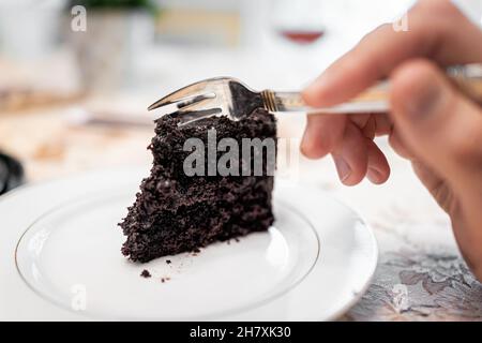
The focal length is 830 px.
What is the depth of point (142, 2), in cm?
123.9
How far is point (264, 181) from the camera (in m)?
0.774
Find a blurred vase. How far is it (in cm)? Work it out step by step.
Position in the image: (110, 47)
Edges: (84, 89), (136, 11)
Apparent size = √((136 − 84)² + (89 − 11)²) = 94 px
Actual size ≈ 14.0 cm
Distance from the camera = focal length × actual size / apparent size = 830 × 14.0 / 94 = 123.6 cm
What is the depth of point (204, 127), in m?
0.729
